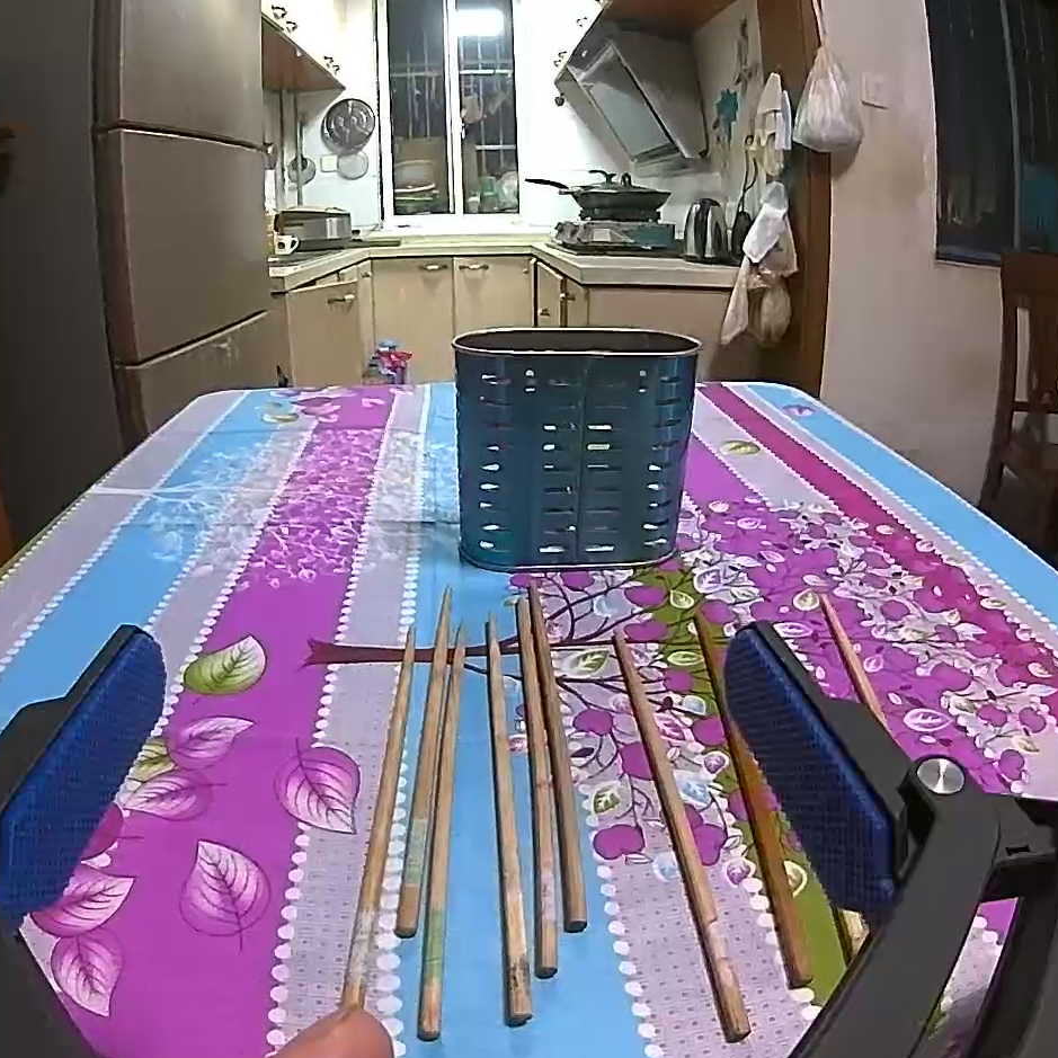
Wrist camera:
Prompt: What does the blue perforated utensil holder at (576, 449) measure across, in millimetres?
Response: 143 millimetres

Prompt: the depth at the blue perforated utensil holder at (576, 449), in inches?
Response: 16.0 inches

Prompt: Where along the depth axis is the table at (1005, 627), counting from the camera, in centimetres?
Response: 31.1 centimetres

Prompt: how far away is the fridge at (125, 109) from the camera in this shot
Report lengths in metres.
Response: 0.845 metres

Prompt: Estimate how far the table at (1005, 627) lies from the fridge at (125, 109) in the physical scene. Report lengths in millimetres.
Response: 1119 millimetres

